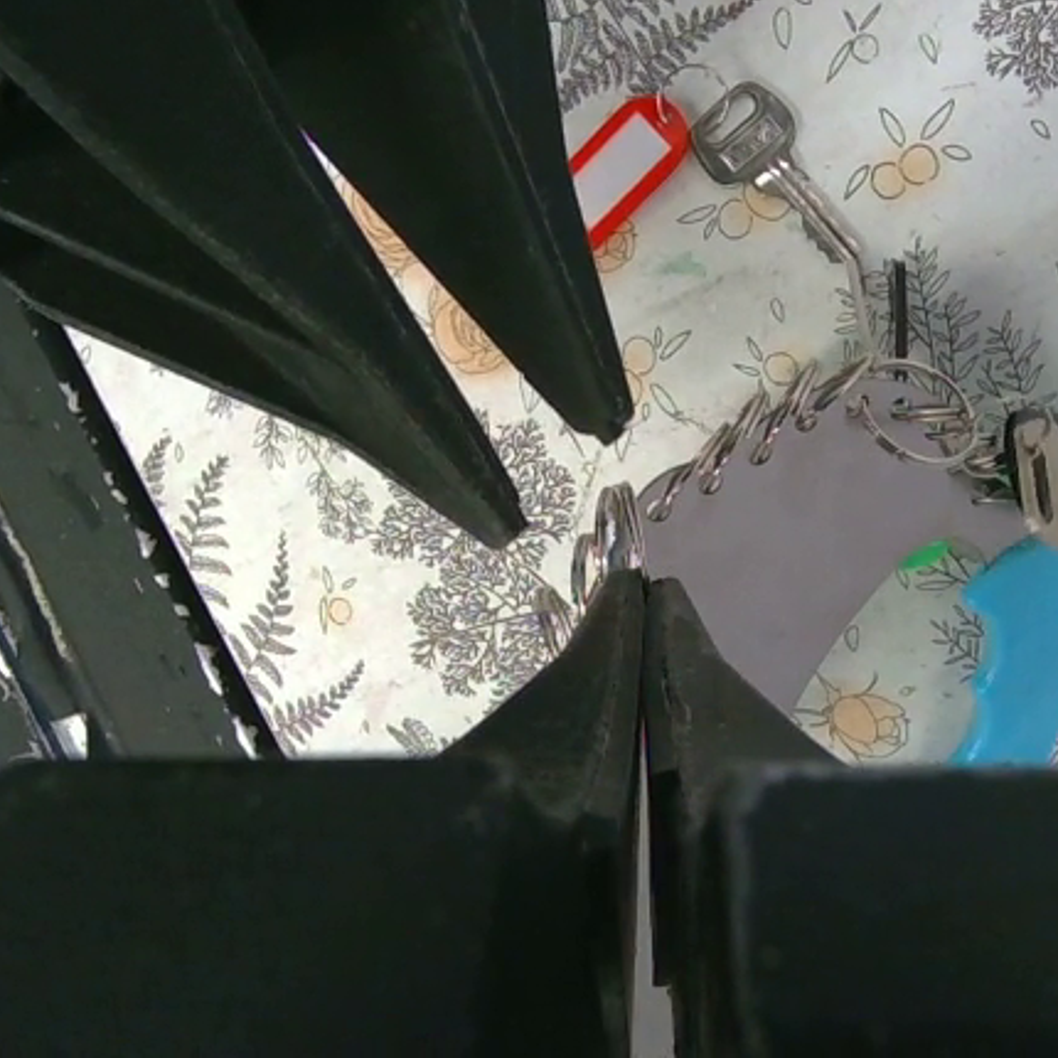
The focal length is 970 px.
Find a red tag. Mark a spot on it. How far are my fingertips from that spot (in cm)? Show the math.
Where the fingertips would meet: pixel (646, 599), depth: about 14.9 cm
Red tag: pixel (638, 146), depth: about 24.2 cm
Forward = object depth - fingertip depth = 24.2 - 14.9 = 9.3 cm
Right of the fingertips: about -0.2 cm
Down from the fingertips: about -10.2 cm
Distance = sqrt(forward^2 + right^2 + down^2) = sqrt(9.3^2 + (-0.2)^2 + (-10.2)^2) = 13.8 cm
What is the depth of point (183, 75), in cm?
8.5
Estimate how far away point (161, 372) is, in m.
0.279
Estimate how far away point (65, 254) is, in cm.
13.0
